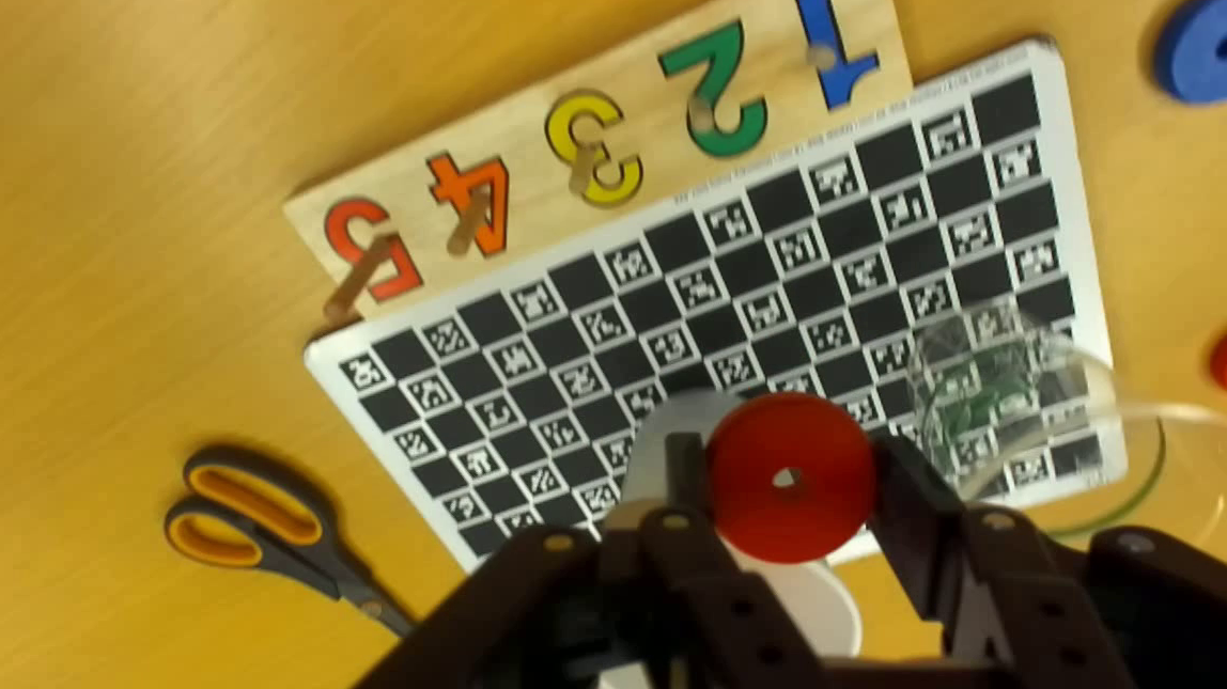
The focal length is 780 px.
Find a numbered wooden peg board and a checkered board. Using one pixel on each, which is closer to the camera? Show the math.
Numbered wooden peg board: pixel (718, 61), depth ≈ 25.4 cm
Checkered board: pixel (766, 285), depth ≈ 30.1 cm
Comparison: 25.4 < 30.1
Closer: numbered wooden peg board
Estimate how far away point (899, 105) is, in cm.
26.5
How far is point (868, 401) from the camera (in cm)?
32.7
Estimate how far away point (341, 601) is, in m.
0.41
